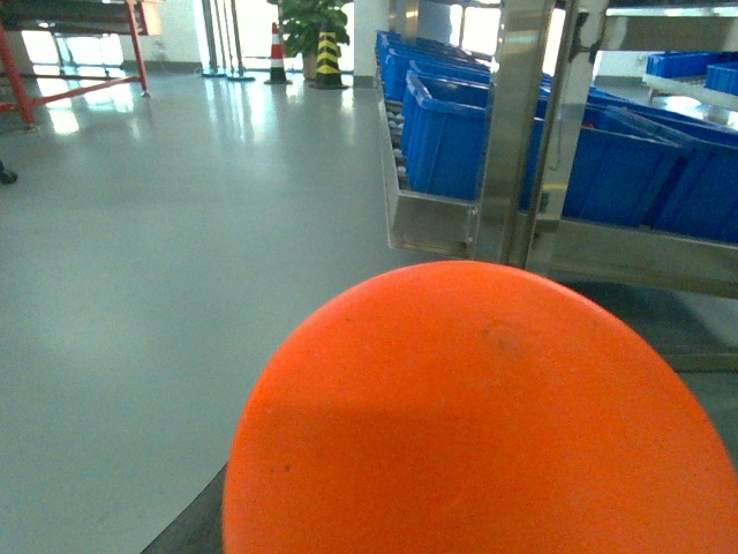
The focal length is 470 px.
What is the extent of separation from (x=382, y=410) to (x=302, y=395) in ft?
0.045

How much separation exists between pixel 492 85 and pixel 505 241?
0.244 meters

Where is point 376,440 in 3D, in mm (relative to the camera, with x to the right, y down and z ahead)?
(0, 23, 69)

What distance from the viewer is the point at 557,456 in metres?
0.068

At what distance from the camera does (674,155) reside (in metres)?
0.814

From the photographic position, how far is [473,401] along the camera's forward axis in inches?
2.80

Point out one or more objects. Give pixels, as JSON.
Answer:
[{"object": "cone", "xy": [277, 52]}]

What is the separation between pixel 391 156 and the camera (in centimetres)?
102.2

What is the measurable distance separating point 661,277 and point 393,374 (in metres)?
0.986

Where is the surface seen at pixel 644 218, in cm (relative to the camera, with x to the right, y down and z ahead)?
(53.2, -13.8, 92.0)

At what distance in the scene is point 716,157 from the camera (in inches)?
32.50

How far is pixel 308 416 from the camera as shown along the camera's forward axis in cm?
7.4

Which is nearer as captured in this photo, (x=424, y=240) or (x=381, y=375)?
(x=381, y=375)

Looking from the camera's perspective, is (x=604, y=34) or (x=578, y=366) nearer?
(x=578, y=366)

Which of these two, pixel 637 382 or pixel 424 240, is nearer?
pixel 637 382

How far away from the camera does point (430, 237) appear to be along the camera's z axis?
838 mm

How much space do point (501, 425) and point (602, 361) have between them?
0.072 feet

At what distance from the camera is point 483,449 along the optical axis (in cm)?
6.8
